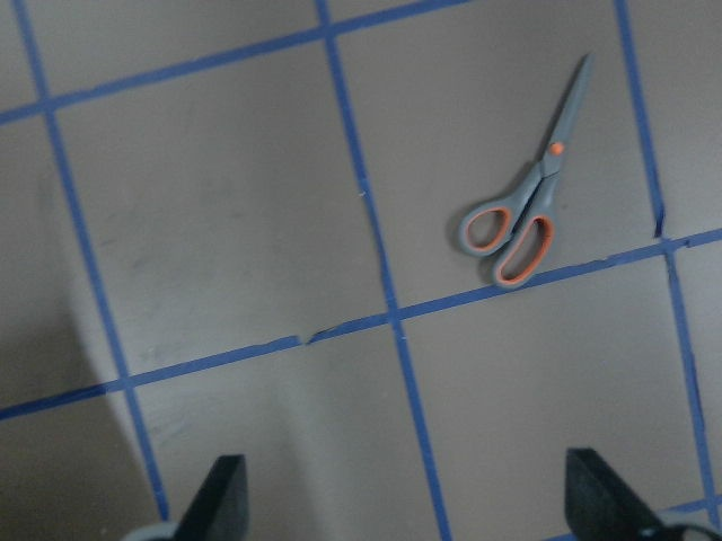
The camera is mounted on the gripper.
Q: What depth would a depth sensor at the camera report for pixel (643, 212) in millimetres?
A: Pixel (643, 212) sits about 438 mm away.
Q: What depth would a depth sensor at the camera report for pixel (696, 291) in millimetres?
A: Pixel (696, 291) sits about 446 mm away.
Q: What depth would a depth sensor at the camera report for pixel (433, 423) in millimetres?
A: Pixel (433, 423) sits about 457 mm away.
